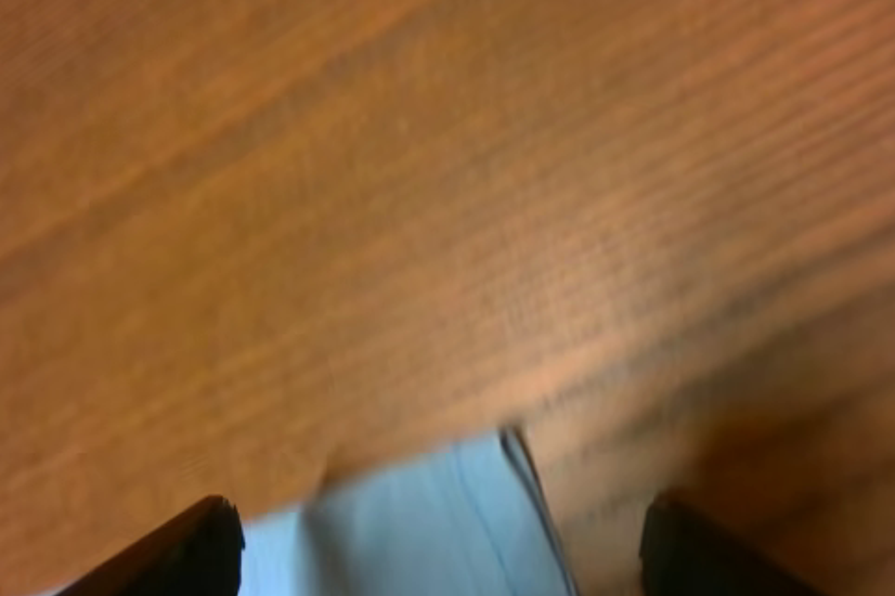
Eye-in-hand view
How far in front of the tool tip does the blue fabric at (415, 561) sit along the tool axis, ignoring sideways offset? (Unit: inches) Just the number.
0.4
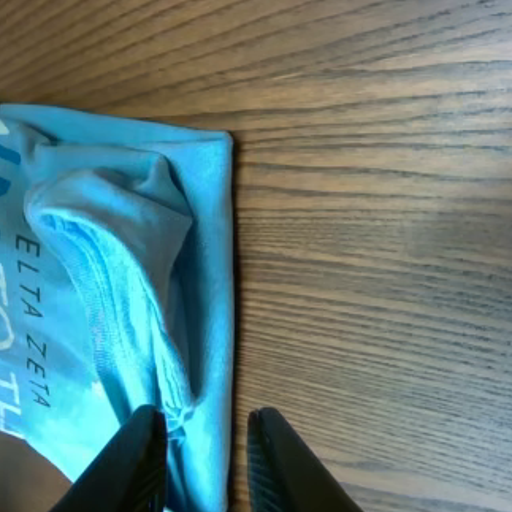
How far in front of the tool tip does the fabric at (87, 221) sit along the tool axis, ignoring sideways offset? (Unit: inches) Just the number.
4.8
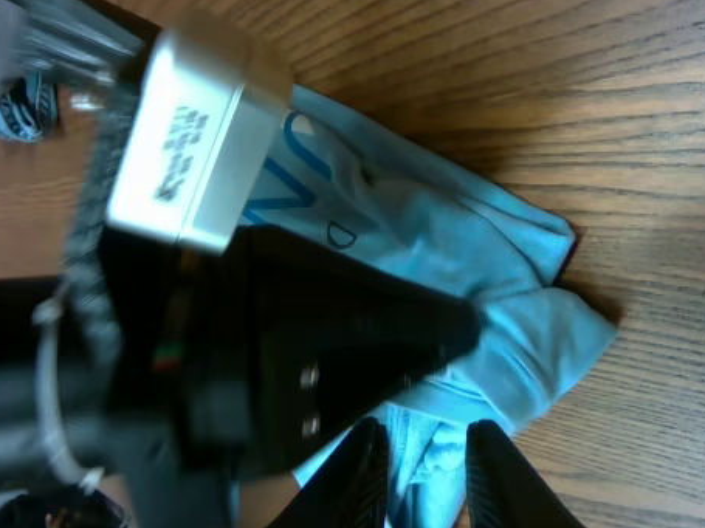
How far in front of the tool tip does the blue fabric at (355, 188) sit along the tool axis, ignoring sideways offset? (Unit: inches) Just the number.
5.8
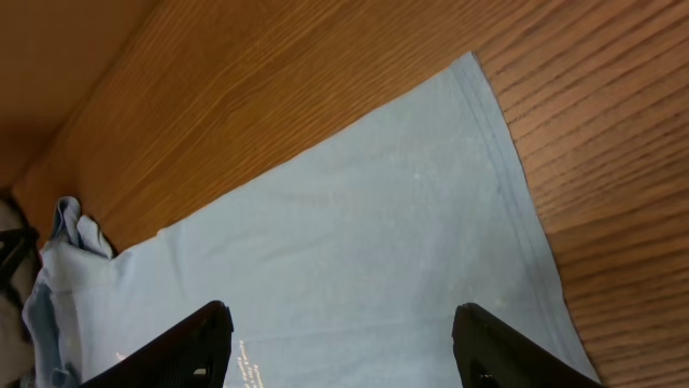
How far in front of the tool tip does the fabric at (383, 232) sit along the tool axis, ignoring sideways offset? (Unit: inches) Just the number.
5.7
